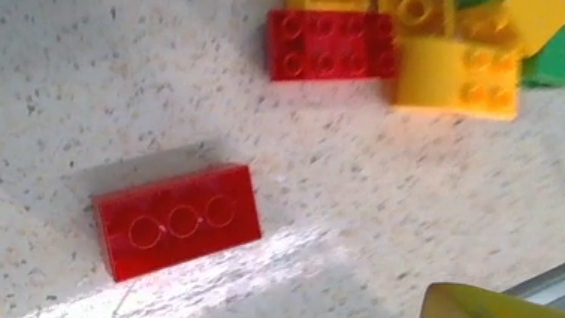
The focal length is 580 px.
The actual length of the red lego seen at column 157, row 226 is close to 6.3 centimeters.
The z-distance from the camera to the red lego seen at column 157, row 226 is 22.9 centimeters.
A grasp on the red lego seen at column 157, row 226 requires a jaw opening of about 3.2 centimeters.
